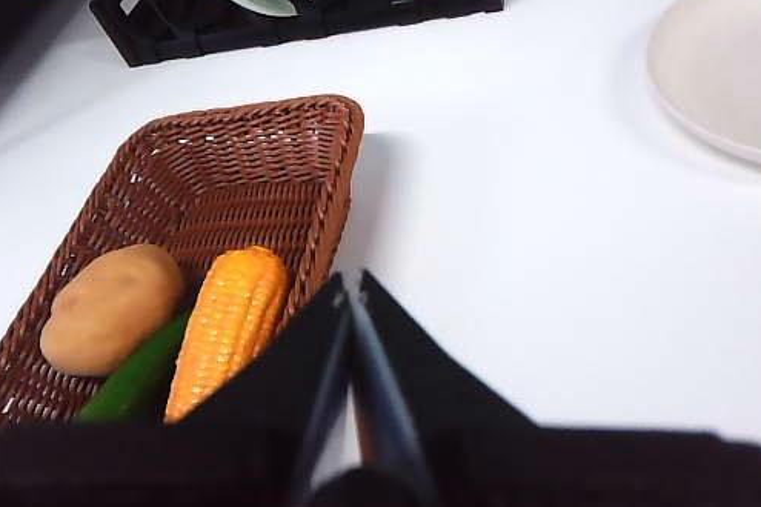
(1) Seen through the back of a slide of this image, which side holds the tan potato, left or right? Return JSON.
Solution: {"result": "right"}
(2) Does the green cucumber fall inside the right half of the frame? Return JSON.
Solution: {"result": "no"}
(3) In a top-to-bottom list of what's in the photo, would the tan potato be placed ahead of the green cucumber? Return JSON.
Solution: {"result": "yes"}
